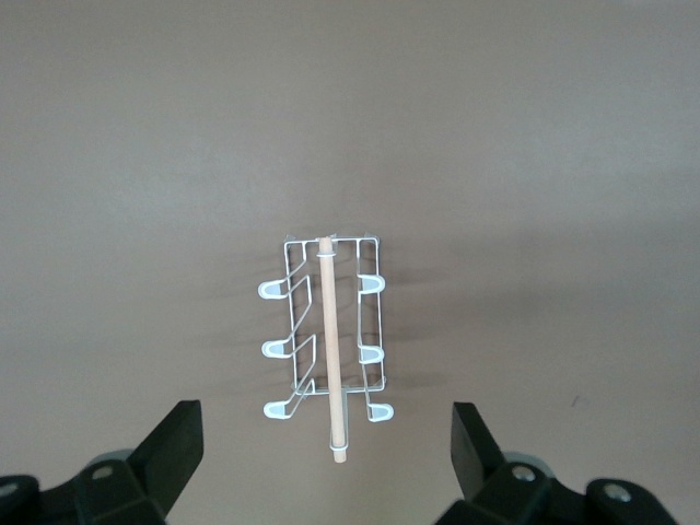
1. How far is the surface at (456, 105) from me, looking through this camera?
592 millimetres.
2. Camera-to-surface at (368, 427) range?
651 millimetres.
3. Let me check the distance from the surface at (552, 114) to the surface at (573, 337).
330 millimetres.
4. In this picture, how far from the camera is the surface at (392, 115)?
592 millimetres.
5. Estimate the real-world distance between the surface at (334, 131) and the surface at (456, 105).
176 millimetres.
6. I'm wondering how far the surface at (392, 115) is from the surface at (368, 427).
464 millimetres.
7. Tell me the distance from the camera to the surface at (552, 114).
596 millimetres.
